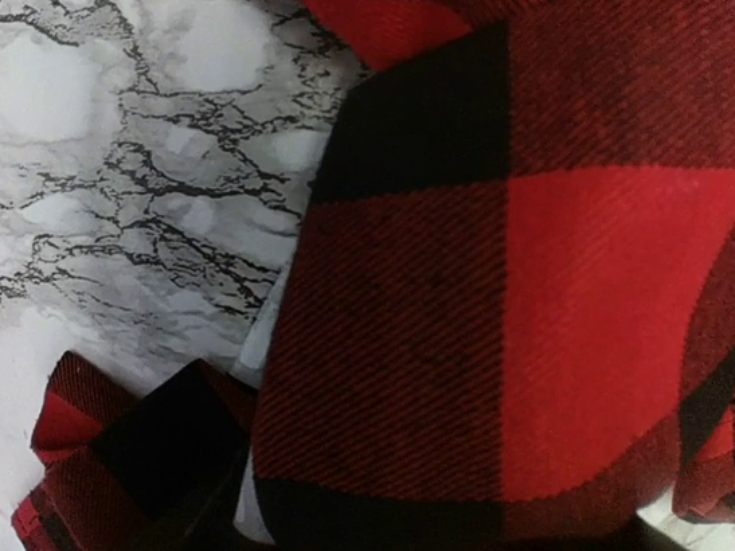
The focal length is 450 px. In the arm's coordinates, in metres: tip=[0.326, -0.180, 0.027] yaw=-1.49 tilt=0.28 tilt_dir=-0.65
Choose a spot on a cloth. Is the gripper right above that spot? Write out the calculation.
Cloth: at (543, 323)
Spot straight below the gripper: (382, 422)
Error right in the image ~ 0.008 m
Error up in the image ~ 0.054 m
Image right, in the arm's axes = (cos(yaw), sin(yaw)) = (cos(-1.49), sin(-1.49)) = (0.081, -0.997)
Image up, in the arm's axes = (-sin(yaw), cos(yaw)) = (0.997, 0.081)
Move = error right * image right + error up * image up = 0.008 * (0.081, -0.997) + 0.054 * (0.997, 0.081) = (0.054, -0.004) m
New position = tip + move = (0.326, -0.180) + (0.054, -0.004) = (0.380, -0.184) m
Distance to move = sqrt(0.054**2 + (-0.004)**2) = 0.054 m
Lined up (within 0.02 m)? 0.054 >= 0.02, so no
